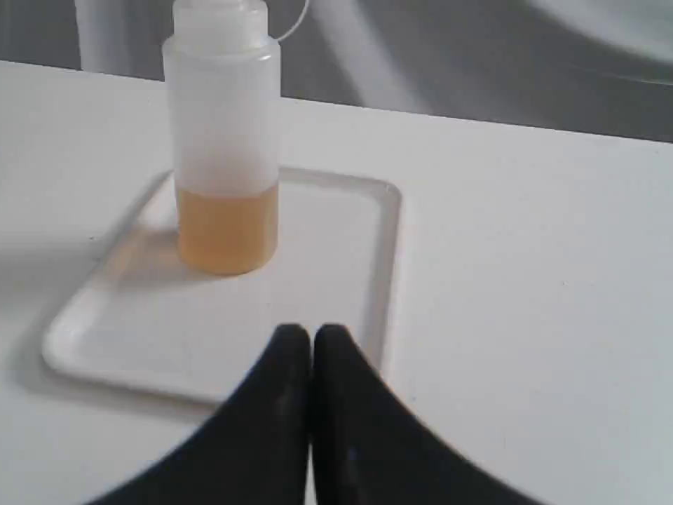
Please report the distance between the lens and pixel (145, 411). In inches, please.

12.7 inches

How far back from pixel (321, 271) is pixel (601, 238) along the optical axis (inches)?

2.8 inches

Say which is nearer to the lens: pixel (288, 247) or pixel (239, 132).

pixel (239, 132)

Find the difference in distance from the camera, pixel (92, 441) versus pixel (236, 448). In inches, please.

9.0 inches

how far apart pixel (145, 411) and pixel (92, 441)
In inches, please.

1.1 inches

